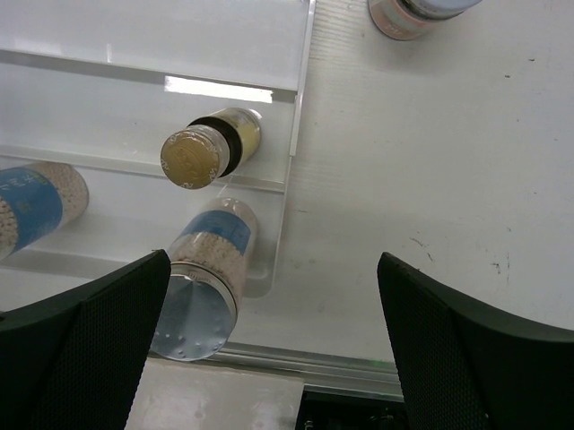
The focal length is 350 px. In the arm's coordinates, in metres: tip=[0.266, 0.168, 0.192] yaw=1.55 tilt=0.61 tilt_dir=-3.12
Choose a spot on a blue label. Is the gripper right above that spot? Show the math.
Blue label: pixel (34, 202)
Going straight down, the gripper lands at: (286, 184)
Error right in the image ≈ -0.184 m
Error up in the image ≈ -0.003 m
Image right, in the arm's axes = (cos(yaw), sin(yaw)) = (cos(1.55), sin(1.55)) = (0.021, 1.000)
Image up, in the arm's axes = (-sin(yaw), cos(yaw)) = (-1.000, 0.021)
Move = error right · image right + error up · image up = -0.184 · (0.021, 1.000) + (-0.003) · (-1.000, 0.021) = (-0.001, -0.184) m
Goal = tip + move = (0.266, 0.168) + (-0.001, -0.184) = (0.265, -0.016) m
Distance to move = √((-0.001)² + (-0.184)²) = 0.184 m
Lined up (within 0.02 m)? 0.184 ≥ 0.02, so no
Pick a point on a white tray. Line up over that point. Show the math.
White tray: pixel (106, 76)
Going straight down, the gripper lands at: (286, 184)
Error right in the image ≈ -0.153 m
Error up in the image ≈ 0.091 m
Image right, in the arm's axes = (cos(yaw), sin(yaw)) = (cos(1.55), sin(1.55)) = (0.021, 1.000)
Image up, in the arm's axes = (-sin(yaw), cos(yaw)) = (-1.000, 0.021)
Move = error right · image right + error up · image up = -0.153 · (0.021, 1.000) + 0.091 · (-1.000, 0.021) = (-0.094, -0.151) m
Goal = tip + move = (0.266, 0.168) + (-0.094, -0.151) = (0.172, 0.017) m
Distance to move = √((-0.094)² + (-0.151)²) = 0.178 m
Lined up already (within 0.02 m)? 0.178 ≥ 0.02, so no
